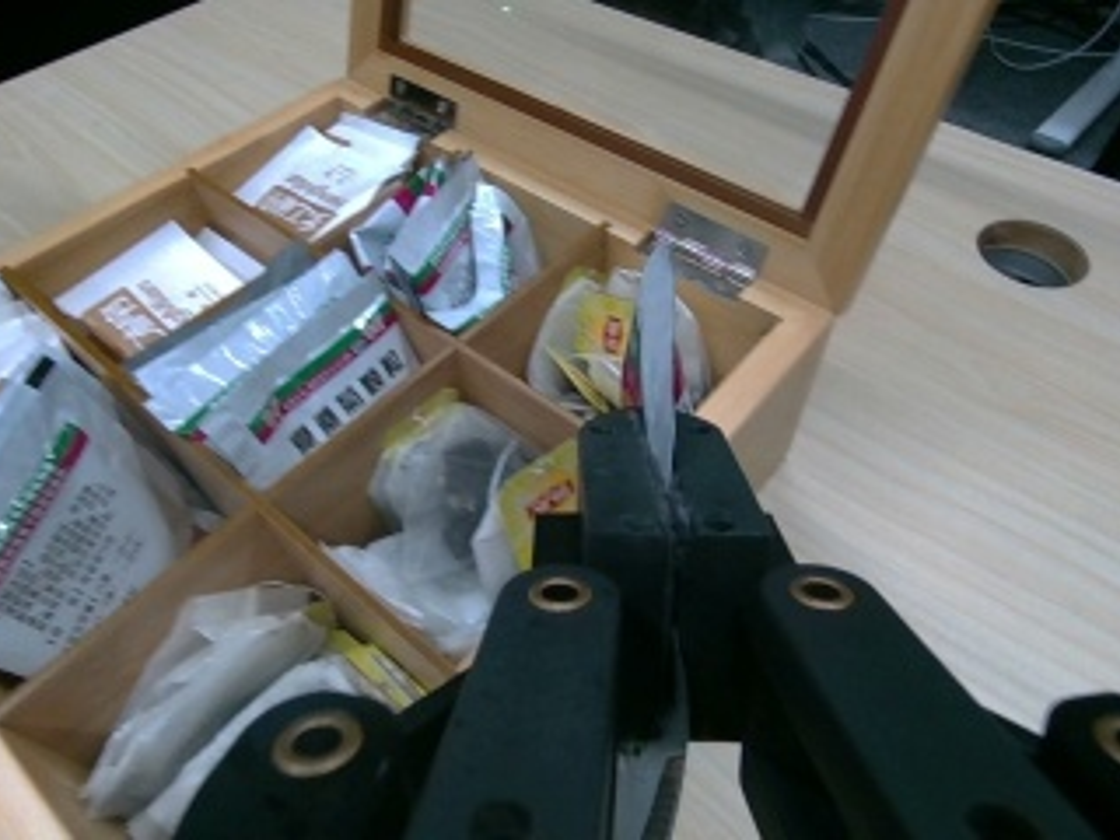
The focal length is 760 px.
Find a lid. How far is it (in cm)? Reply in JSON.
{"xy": [785, 152], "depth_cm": 40.9}
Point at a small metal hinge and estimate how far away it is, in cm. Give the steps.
Pixel: (719, 253)
Opposite edges: (693, 277), (720, 224)
Size in pixels = sqrt((720 - 693)^2 + (277 - 224)^2) = 59 px
Physical size: about 1.9 cm
Distance from the camera = focal length * physical size / size in pixels = 760 * 1.9 / 59 = 24.5 cm
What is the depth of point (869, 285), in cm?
34.5
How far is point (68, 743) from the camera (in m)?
0.171
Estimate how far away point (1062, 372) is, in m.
0.311
